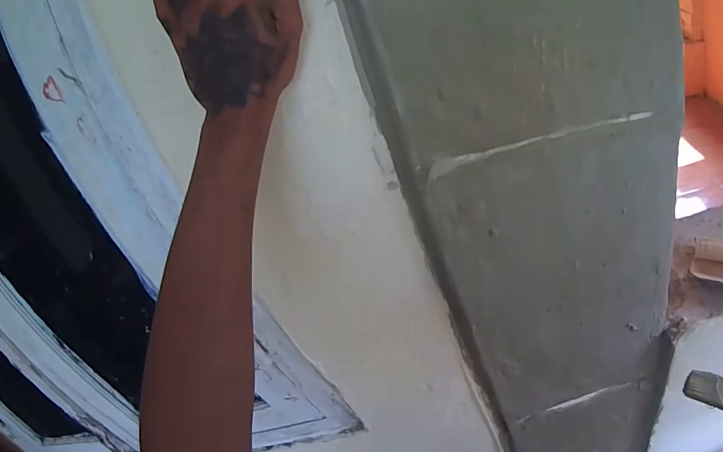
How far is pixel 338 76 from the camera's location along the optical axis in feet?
1.151

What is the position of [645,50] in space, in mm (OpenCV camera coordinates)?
(228, -156, 304)

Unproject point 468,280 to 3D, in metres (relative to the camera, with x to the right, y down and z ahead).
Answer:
(0.110, 0.057, 0.453)

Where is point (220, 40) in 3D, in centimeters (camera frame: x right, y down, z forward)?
(-10.9, -12.9, 29.2)

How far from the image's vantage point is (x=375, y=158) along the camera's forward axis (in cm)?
39.4

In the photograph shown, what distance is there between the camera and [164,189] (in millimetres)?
414

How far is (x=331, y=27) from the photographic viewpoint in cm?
32.8

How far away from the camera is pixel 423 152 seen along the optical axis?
37.2cm

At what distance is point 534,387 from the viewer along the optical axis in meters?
0.580

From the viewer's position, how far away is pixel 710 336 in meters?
0.498

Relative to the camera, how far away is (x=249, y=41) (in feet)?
0.953

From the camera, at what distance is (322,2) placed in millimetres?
314
